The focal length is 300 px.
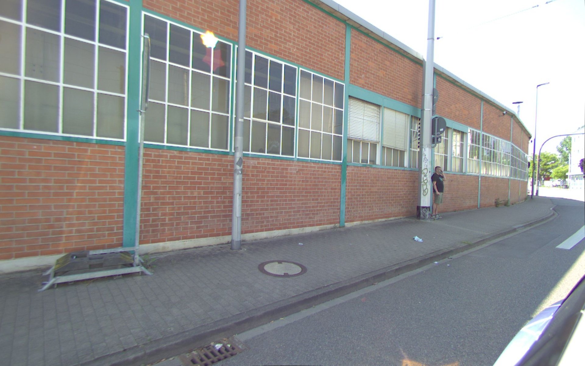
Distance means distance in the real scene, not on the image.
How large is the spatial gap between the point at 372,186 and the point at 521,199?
18.1m

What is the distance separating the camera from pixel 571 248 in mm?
6929

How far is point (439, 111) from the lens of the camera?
37.1ft

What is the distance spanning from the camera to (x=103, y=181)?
14.4ft

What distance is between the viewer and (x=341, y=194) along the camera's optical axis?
25.4 ft

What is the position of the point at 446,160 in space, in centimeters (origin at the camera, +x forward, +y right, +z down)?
(1226, 640, -72)

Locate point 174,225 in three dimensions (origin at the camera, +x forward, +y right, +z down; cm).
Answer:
(504, -191, 74)

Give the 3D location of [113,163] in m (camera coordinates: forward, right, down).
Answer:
(4.46, -2.59, -0.23)

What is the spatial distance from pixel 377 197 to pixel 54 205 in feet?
24.4

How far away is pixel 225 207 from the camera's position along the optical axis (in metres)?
5.66

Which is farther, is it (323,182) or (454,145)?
(454,145)

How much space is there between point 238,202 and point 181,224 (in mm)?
1003

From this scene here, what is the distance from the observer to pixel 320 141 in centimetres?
733

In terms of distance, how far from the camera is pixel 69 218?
13.6 feet

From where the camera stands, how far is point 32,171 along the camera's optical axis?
12.7 ft

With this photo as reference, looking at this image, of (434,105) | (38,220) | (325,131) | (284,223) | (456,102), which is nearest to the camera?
(38,220)

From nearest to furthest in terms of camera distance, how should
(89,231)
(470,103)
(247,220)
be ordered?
(89,231) → (247,220) → (470,103)

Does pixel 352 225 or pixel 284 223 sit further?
pixel 352 225

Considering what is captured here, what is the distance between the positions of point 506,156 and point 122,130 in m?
18.9

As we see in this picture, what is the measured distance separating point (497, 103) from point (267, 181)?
582 inches

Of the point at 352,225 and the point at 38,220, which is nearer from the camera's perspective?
the point at 38,220

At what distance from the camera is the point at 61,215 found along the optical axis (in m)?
4.07

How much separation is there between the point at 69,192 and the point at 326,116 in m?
5.64
